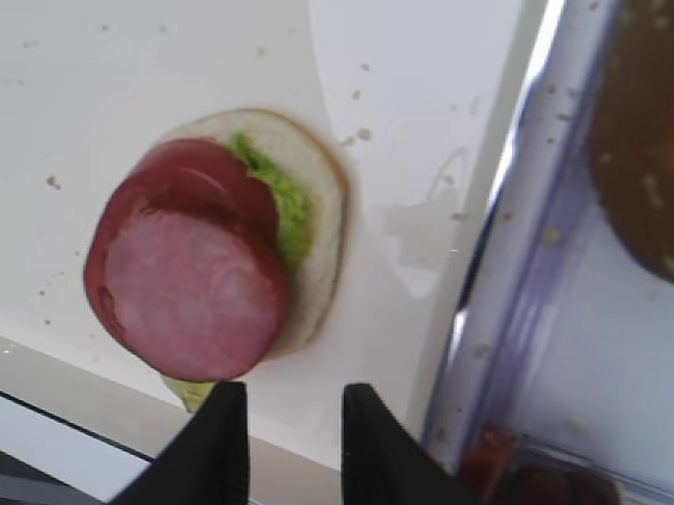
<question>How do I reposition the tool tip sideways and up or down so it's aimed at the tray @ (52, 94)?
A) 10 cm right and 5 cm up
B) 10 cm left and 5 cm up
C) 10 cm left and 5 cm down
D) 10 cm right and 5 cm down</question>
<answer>B)</answer>
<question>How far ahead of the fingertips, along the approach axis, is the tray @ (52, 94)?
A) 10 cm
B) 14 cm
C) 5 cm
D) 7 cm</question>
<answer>B)</answer>
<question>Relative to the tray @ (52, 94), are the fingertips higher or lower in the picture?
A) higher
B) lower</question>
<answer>B)</answer>
